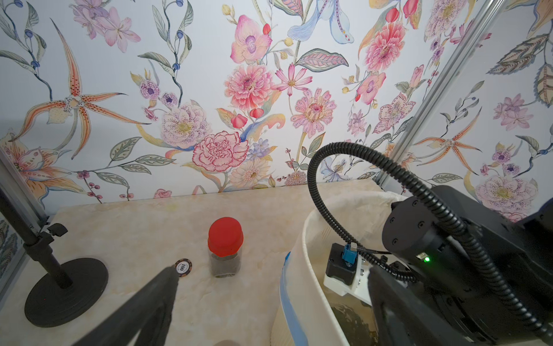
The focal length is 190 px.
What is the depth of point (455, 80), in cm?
67.2
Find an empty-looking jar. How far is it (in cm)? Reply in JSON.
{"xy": [225, 238], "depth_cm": 37.8}
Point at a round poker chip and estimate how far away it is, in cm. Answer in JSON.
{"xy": [183, 265], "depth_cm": 45.0}
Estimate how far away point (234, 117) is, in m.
0.52
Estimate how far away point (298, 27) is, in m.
0.45
